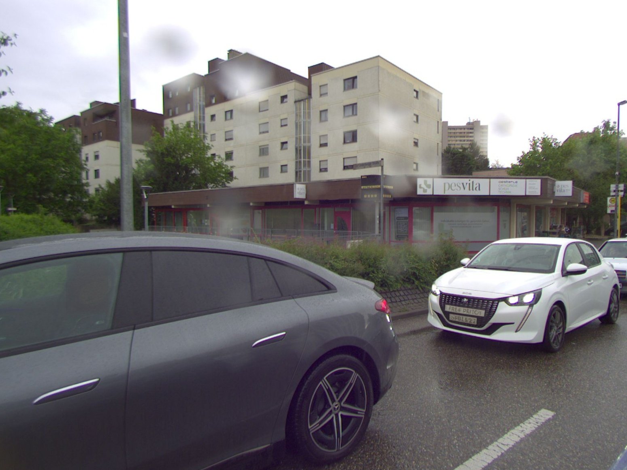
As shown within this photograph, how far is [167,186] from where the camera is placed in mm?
39320

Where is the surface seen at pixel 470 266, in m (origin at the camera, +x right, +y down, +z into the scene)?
(2.44, 0.48, 6.18)

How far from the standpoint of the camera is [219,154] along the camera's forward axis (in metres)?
57.3

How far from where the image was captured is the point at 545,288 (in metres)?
4.88

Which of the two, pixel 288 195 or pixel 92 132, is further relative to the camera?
pixel 92 132

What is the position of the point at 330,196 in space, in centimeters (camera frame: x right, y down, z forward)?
(103, -214, 2329)

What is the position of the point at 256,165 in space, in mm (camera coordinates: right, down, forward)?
(-7245, -8665, 52190)

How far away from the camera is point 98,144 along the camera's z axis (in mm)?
61876

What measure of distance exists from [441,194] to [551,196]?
6.79 meters

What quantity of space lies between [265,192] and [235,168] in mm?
29546

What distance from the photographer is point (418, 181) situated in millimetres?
19873

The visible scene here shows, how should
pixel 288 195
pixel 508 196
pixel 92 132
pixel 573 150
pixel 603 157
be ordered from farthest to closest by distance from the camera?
pixel 92 132 → pixel 573 150 → pixel 603 157 → pixel 288 195 → pixel 508 196

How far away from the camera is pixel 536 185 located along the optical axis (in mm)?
20317

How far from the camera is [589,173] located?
36.1 meters

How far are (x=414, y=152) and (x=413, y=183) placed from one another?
1071 inches

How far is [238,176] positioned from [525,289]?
5213 centimetres

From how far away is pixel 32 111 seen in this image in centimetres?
653

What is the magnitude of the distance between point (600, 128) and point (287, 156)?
33.8m

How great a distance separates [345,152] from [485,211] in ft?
76.2

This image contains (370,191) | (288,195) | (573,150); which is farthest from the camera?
(573,150)

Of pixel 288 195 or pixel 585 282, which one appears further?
pixel 288 195

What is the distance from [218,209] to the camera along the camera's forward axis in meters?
32.2

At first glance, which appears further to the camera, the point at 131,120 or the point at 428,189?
the point at 428,189
